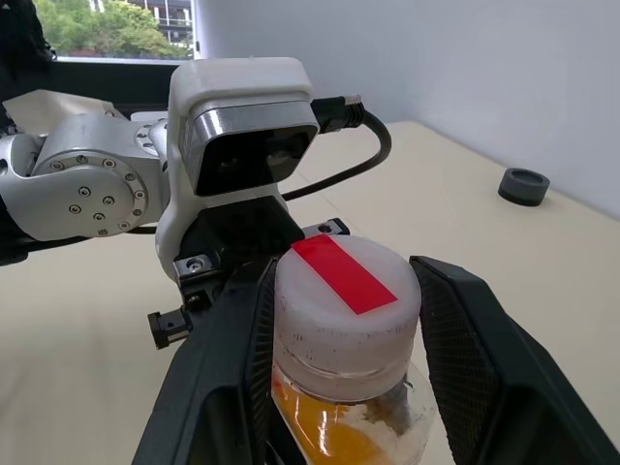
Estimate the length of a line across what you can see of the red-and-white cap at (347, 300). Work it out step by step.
Actual span ≈ 4.4 cm
Edges: (346, 401), (349, 237)
Apparent span = √((349 − 346)² + (401 − 237)²) = 164 px
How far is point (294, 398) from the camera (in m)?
0.101
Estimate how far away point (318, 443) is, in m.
0.100
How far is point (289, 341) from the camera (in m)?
0.092
